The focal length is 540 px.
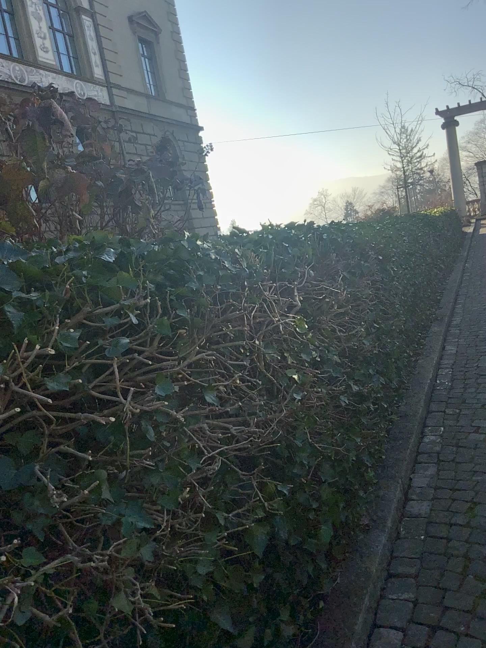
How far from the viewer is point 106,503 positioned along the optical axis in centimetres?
117

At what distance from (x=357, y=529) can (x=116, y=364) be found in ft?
5.05

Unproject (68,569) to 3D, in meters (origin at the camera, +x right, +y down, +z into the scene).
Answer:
(-0.33, 0.49, 1.04)

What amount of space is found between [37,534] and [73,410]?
331mm

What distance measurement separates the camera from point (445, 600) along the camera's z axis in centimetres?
208

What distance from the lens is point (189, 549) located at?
1297mm

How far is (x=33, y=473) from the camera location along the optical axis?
1.05 m

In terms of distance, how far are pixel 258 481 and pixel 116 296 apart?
745 mm

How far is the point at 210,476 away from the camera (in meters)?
1.54

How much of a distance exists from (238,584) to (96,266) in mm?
939

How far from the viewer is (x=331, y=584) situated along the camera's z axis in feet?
6.90

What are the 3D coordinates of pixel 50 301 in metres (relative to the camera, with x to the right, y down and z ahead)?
(-0.44, -0.04, 1.22)

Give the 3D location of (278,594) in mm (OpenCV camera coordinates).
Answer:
(114, 864, 1670)

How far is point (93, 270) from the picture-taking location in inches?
55.7

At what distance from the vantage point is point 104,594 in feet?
3.64

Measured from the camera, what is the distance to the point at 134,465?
49.5 inches
